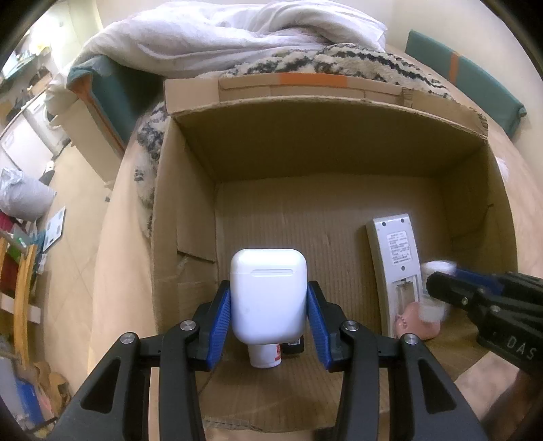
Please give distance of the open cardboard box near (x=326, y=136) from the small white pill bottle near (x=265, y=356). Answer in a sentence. The distance is about 17.7 centimeters.
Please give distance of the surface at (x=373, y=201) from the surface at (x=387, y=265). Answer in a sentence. The distance is about 7.1 centimeters.
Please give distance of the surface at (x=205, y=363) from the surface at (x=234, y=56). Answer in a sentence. The distance is about 49.9 centimeters.
